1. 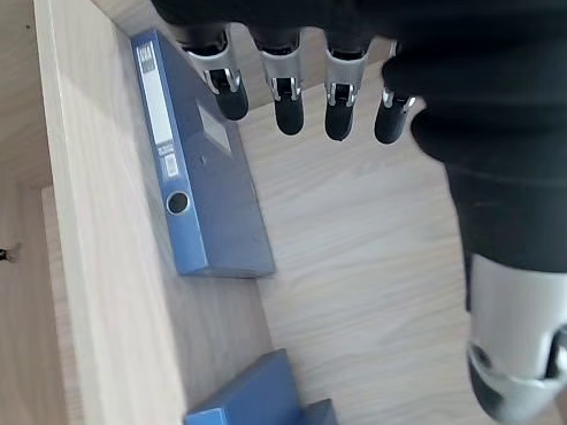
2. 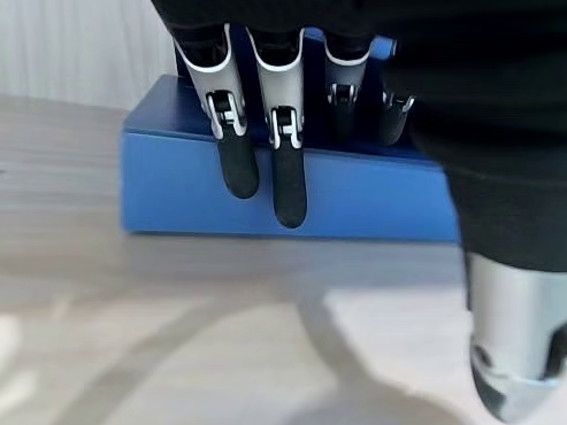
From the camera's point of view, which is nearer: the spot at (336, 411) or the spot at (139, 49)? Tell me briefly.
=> The closer one is the spot at (336, 411).
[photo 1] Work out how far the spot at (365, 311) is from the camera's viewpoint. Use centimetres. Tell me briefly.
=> Approximately 54.2 cm.
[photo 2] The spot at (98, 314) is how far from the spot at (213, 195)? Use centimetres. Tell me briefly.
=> roughly 6.5 cm
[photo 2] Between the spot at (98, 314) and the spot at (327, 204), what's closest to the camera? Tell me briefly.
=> The nearer one is the spot at (98, 314).
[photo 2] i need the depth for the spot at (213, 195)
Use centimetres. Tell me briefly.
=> Looks like 16.6 cm.
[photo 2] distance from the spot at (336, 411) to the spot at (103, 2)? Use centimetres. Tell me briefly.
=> 41.6 cm
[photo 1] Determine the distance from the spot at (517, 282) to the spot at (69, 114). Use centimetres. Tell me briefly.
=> That's roughly 33.2 cm.
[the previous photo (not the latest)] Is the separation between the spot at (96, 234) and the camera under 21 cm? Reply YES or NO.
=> NO
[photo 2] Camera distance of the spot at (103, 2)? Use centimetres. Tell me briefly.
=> About 36.7 cm from the camera.
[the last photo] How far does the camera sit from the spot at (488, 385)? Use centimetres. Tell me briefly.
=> I'd say 8.2 cm.
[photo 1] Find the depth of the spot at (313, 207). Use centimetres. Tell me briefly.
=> Approximately 59.4 cm.
